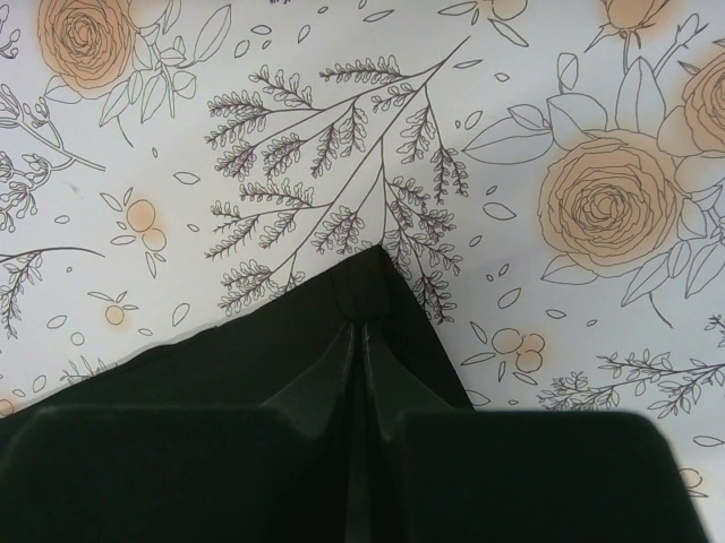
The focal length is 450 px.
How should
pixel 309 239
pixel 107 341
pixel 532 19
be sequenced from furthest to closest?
pixel 107 341, pixel 309 239, pixel 532 19

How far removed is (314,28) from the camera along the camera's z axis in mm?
137

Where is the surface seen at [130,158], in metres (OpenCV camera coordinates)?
(-0.083, -0.042, 0.159)

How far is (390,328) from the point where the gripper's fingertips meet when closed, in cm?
1.1

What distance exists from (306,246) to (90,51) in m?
0.102

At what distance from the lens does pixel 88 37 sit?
0.153 metres

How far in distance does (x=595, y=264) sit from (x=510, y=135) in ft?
0.153

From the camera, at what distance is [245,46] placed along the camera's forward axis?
0.142 m

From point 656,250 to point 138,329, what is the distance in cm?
18.1

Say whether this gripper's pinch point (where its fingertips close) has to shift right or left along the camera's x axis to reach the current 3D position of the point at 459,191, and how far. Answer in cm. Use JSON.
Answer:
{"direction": "right", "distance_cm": 3.1}

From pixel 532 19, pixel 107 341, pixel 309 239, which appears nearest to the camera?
pixel 532 19

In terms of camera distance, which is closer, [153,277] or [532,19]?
[532,19]

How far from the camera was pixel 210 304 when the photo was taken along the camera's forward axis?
16.4 centimetres

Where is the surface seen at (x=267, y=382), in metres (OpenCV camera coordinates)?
(-0.036, 0.040, 0.167)

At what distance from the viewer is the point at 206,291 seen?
163 millimetres

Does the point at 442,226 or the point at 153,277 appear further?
the point at 153,277

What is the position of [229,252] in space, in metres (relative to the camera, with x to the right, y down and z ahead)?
(-0.047, -0.008, 0.158)

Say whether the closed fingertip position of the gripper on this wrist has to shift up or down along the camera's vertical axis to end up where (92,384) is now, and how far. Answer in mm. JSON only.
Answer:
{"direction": "down", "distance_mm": 26}

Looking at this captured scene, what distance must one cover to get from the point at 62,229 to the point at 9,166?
0.032 m

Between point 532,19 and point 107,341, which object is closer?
point 532,19

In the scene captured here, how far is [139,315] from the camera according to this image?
17.1 centimetres

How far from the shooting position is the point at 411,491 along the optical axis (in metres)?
0.031

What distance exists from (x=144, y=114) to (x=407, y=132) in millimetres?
92

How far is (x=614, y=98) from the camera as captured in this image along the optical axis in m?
0.124

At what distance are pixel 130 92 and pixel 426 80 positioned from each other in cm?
10.2

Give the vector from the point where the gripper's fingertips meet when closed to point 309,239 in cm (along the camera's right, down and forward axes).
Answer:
(-1.7, -3.2, 0.1)

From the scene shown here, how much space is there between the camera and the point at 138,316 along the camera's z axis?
171mm
